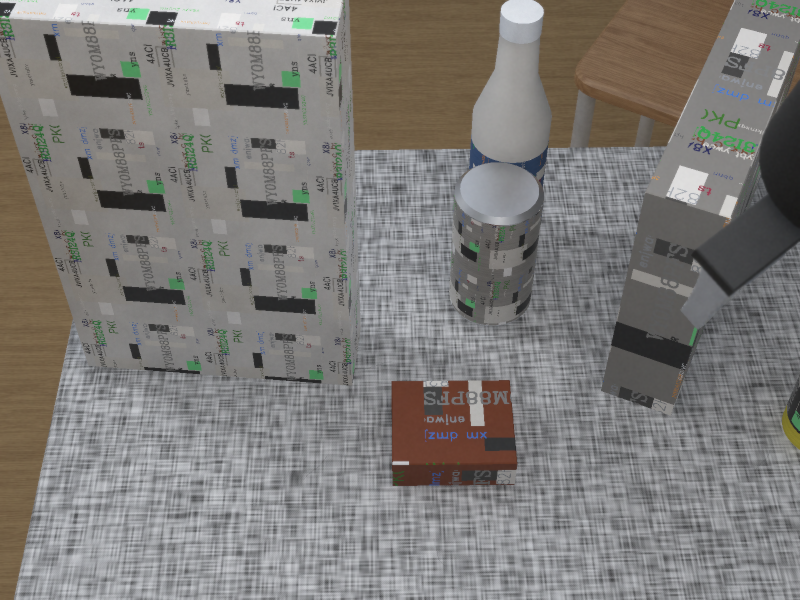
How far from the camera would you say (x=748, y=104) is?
787mm

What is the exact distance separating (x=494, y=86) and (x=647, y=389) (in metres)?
0.25

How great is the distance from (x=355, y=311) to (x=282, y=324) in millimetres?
61

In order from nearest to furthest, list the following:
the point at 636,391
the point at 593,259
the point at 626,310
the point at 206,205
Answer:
the point at 206,205, the point at 626,310, the point at 636,391, the point at 593,259

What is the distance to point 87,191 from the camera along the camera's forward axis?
75.9 cm

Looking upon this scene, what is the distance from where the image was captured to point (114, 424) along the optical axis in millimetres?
870

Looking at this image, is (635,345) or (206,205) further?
(635,345)

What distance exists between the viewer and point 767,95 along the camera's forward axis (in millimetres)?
793

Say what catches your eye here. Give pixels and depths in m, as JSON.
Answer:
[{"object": "box", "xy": [699, 196], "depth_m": 0.729}]

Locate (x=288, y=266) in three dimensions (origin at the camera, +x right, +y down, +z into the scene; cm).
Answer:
(-7.6, -2.3, 79.6)

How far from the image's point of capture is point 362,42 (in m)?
2.56

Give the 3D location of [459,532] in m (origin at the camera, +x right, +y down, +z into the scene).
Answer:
(0.041, 0.161, 0.812)

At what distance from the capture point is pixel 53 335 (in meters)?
2.02

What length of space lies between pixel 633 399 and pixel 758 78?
249 millimetres

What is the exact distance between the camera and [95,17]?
0.66 m

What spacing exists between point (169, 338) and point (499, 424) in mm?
251

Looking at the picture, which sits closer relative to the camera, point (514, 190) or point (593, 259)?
point (514, 190)

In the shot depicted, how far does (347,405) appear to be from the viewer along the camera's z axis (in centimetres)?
88.2
